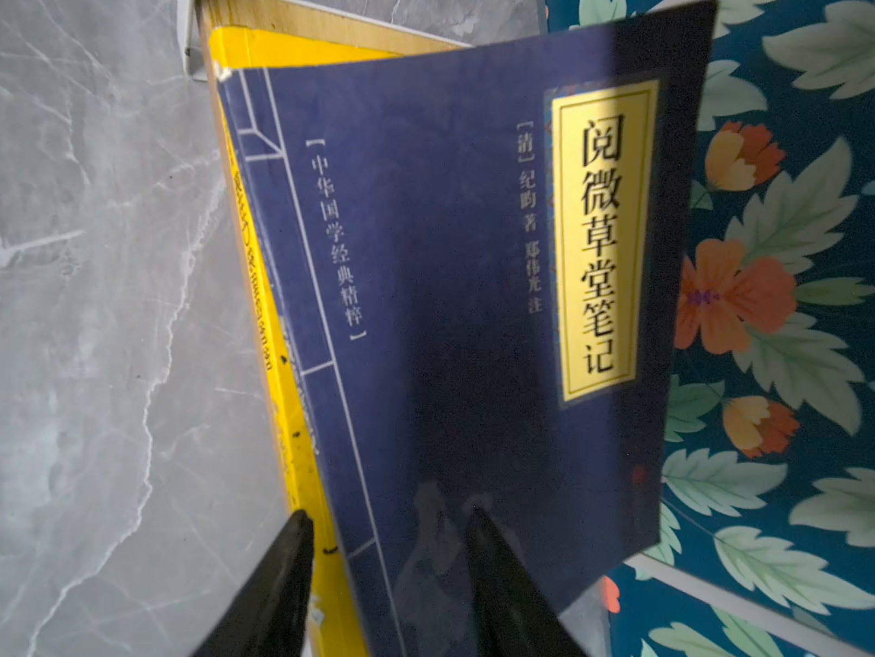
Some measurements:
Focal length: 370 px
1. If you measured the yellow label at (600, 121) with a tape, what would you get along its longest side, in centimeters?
9.4 cm.
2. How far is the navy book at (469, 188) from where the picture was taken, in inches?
4.2 in.
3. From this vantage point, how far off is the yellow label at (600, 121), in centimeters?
11.2 cm.
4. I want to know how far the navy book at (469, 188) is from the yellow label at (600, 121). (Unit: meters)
0.045 m.
